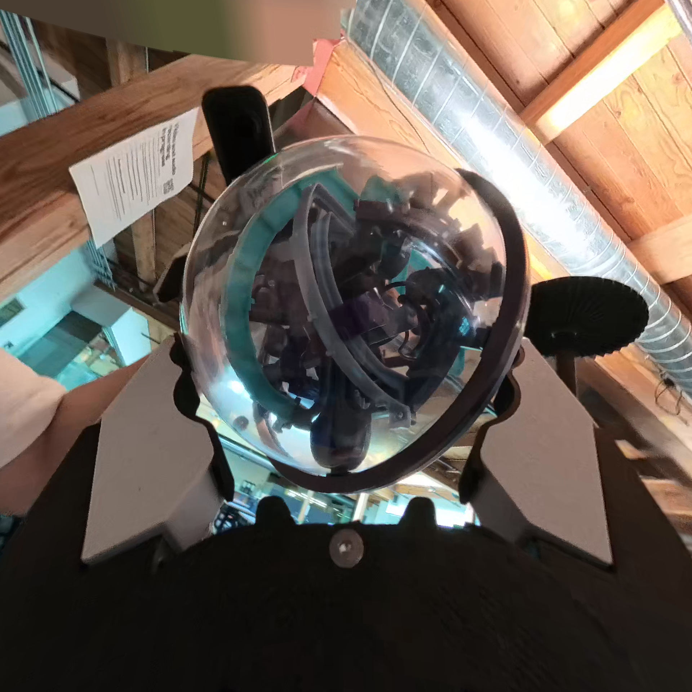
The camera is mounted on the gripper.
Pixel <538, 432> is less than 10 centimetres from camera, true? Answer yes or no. Yes.
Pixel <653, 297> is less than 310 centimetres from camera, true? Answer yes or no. Yes.
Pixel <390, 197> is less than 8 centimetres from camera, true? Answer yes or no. No.
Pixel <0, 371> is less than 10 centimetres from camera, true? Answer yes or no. No.
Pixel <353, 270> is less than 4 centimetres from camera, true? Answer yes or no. No.
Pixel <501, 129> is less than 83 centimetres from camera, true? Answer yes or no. No.
